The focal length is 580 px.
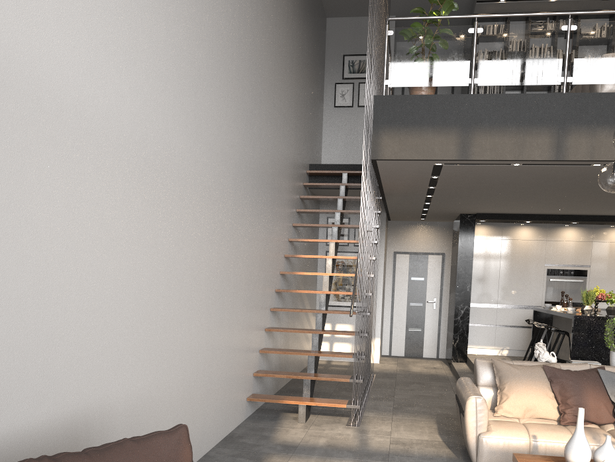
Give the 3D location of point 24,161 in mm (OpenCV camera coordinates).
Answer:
(-1160, -276, 2473)

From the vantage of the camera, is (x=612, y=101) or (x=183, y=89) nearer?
(x=183, y=89)

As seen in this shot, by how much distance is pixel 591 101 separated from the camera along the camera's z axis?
5.53 metres

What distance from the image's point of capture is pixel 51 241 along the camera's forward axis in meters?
2.63

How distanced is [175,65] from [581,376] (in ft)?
12.8

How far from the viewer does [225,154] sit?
16.9ft

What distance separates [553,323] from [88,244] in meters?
7.87

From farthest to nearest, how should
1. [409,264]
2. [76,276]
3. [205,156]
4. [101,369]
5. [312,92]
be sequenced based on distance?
1. [409,264]
2. [312,92]
3. [205,156]
4. [101,369]
5. [76,276]

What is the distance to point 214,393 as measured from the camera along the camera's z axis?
15.8 ft

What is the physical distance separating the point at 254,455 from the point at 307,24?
648 cm

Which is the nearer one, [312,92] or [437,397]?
[437,397]

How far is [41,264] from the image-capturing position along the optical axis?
8.35 feet

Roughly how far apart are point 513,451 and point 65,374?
126 inches

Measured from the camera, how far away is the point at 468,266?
9831 mm

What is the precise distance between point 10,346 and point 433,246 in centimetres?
973

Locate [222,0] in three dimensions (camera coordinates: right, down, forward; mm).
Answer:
(-685, -1812, 5064)

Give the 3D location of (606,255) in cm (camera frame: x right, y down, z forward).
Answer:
(504, 41, 979)

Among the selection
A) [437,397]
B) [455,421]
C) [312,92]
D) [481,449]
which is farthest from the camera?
[312,92]

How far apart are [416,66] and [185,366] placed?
3.63 m

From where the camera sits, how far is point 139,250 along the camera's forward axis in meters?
3.48

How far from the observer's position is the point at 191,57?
437cm

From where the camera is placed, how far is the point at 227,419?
203 inches

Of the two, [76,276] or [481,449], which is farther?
[481,449]
